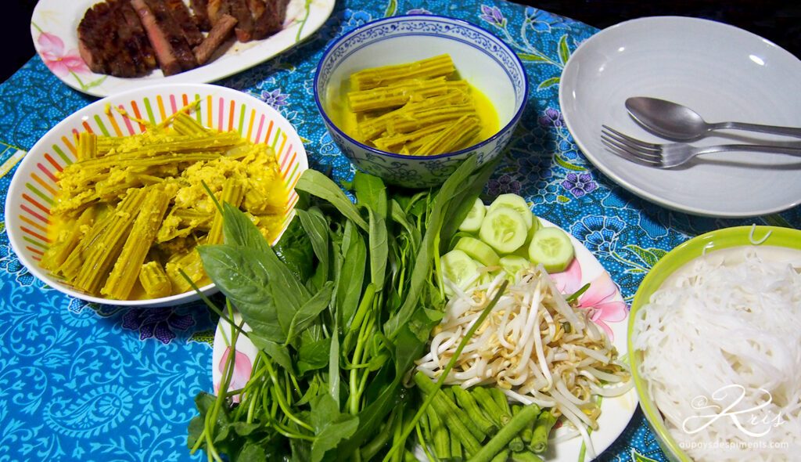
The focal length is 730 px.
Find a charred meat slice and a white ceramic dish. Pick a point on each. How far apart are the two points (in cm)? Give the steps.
Charred meat slice: at (214, 38), depth ≈ 67.3 cm
White ceramic dish: at (113, 122), depth ≈ 59.1 cm
Difference in the image plane ≈ 10.8 cm
Depth difference = 67.3 - 59.1 = 8.2 cm
Total distance = √(difference in the image plane² + depth difference²) = √(10.8² + 8.2²) = 13.6 cm
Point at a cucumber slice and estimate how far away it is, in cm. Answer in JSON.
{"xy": [551, 250], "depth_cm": 51.4}
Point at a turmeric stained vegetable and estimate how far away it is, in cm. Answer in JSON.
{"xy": [155, 206], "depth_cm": 52.6}
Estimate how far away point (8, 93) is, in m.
0.659
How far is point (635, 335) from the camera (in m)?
0.455
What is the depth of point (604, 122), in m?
0.598
